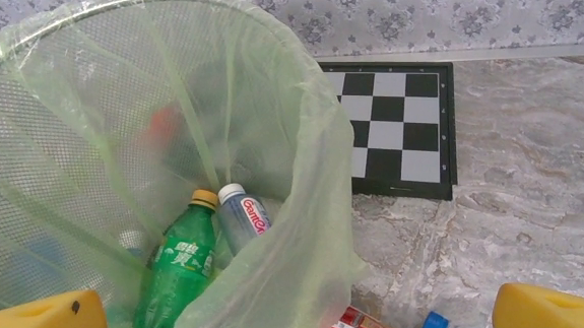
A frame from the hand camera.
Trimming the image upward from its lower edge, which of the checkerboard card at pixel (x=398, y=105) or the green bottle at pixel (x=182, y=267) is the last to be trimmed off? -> The checkerboard card.
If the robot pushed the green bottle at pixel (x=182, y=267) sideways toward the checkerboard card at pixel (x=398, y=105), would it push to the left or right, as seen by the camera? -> Right.
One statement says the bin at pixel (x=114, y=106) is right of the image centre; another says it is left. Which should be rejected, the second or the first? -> The first.
